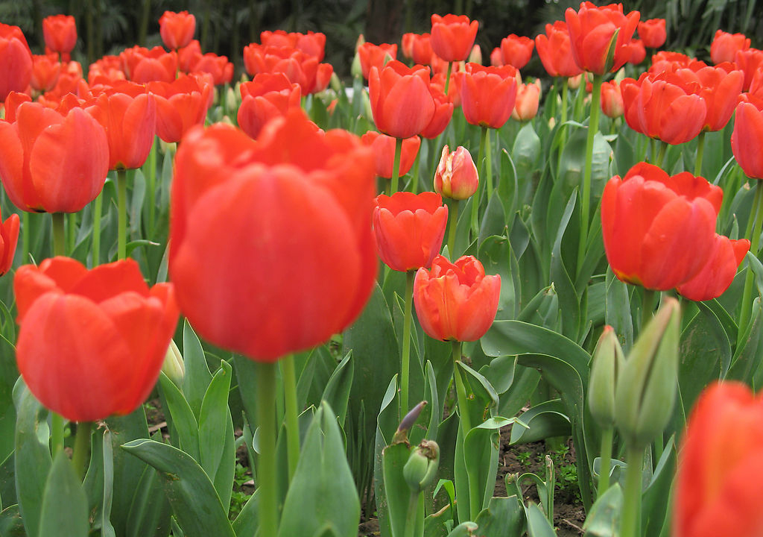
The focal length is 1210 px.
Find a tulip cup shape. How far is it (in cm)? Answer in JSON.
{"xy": [92, 335], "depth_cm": 44.0}
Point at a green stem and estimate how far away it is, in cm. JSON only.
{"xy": [589, 169], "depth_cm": 104.1}
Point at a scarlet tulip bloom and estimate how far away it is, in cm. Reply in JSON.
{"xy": [273, 233], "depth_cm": 36.9}
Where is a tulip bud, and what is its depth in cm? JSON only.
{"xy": [650, 379], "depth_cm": 43.4}
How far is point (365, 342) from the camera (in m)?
0.812
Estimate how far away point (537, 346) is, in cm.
76.9
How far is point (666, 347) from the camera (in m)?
0.424
